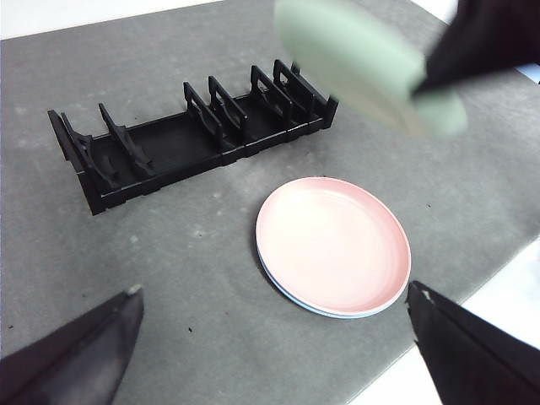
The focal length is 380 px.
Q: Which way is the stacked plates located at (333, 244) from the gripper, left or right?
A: right
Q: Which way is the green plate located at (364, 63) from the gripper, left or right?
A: right
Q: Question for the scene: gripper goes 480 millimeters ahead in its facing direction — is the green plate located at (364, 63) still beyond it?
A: no
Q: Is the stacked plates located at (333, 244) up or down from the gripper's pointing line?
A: down
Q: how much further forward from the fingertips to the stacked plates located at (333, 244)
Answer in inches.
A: 13.8 inches
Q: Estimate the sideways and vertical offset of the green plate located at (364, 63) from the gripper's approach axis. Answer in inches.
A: 2.5 inches to the right, 2.7 inches up
